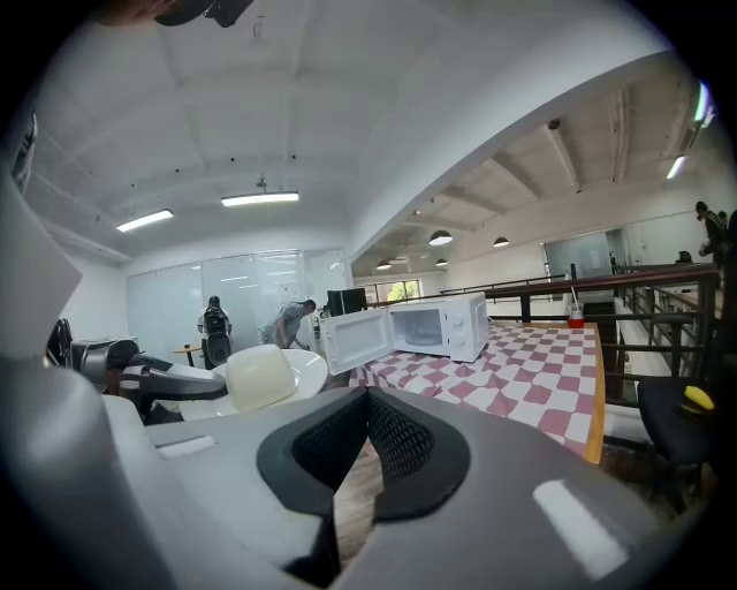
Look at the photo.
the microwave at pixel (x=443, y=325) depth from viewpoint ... 69.4 cm
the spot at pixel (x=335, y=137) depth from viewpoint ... 225.1 cm
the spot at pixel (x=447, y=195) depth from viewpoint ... 374.8 cm
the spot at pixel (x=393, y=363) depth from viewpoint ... 77.5 cm
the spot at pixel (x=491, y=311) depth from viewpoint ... 390.5 cm
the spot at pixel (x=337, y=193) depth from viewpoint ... 359.9 cm
